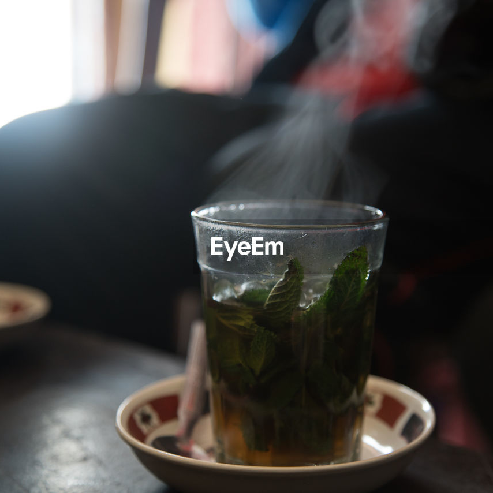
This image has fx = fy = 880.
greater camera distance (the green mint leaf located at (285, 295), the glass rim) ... The glass rim
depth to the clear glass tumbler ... 12.1 inches
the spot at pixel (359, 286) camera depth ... 12.4 inches
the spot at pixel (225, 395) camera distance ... 12.8 inches
